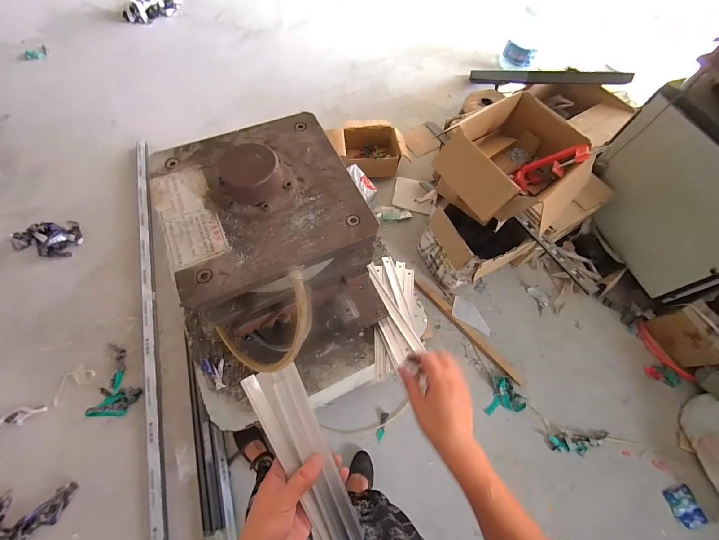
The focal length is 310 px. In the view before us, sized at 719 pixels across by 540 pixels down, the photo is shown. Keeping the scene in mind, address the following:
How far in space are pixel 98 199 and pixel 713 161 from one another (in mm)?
2791

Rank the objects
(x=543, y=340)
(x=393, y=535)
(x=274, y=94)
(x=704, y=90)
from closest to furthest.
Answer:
1. (x=393, y=535)
2. (x=704, y=90)
3. (x=543, y=340)
4. (x=274, y=94)

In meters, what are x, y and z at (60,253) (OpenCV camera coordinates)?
(-1.507, -0.083, 1.565)

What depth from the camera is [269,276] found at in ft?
1.085

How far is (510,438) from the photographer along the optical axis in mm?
1322

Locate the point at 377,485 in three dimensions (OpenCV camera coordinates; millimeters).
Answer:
(72, 854, 1231)

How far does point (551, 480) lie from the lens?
4.084 ft

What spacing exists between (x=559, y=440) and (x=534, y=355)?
14.06 inches

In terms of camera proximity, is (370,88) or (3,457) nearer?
(3,457)

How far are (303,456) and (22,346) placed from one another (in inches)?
73.11

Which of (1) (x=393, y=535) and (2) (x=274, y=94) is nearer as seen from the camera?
(1) (x=393, y=535)

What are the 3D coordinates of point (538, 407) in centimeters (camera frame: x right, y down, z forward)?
(77.4, 59.4, 133.9)

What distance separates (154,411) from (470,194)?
1.510m

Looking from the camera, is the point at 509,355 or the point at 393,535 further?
the point at 509,355

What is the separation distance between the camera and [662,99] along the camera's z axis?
120.4 centimetres

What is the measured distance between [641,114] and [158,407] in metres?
2.332

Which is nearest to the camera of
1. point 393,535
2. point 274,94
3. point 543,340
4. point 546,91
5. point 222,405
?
point 222,405

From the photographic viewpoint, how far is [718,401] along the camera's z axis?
1264 mm

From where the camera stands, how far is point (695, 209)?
1210 mm

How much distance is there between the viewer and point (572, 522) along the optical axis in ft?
3.897

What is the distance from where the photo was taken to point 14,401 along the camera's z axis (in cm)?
137.1

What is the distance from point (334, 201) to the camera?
37.1 centimetres

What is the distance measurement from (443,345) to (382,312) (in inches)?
42.45
